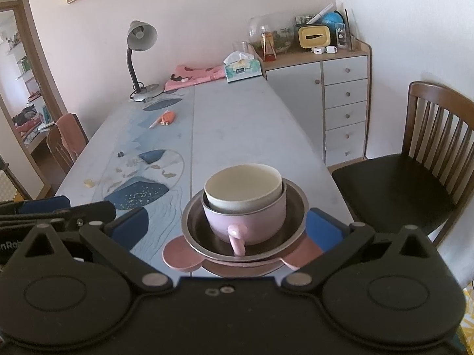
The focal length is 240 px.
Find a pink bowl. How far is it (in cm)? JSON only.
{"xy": [246, 228], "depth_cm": 31.0}
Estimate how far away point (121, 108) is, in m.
1.204
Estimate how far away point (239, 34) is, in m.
1.326
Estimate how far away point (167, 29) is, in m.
1.266
